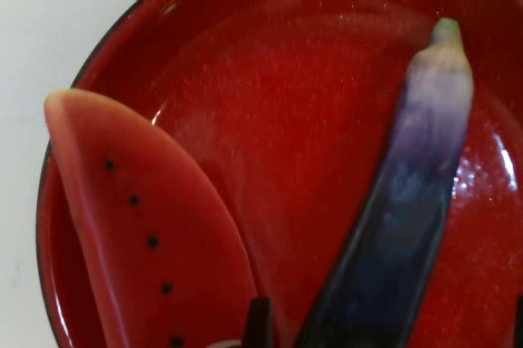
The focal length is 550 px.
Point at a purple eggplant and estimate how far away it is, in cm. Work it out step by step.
Location: (398, 245)
Edge pixels: (369, 195), (445, 226)
Size in pixels = sqrt((445 - 369)^2 + (226 - 195)^2) = 82 px
Actual size: about 3.1 cm
Distance from the camera = focal length * actual size / size in pixels = 550 * 3.1 / 82 = 20.8 cm
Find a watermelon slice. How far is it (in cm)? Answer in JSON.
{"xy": [146, 245], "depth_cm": 19.3}
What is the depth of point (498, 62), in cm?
22.9
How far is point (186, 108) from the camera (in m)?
0.26
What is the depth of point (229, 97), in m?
0.26
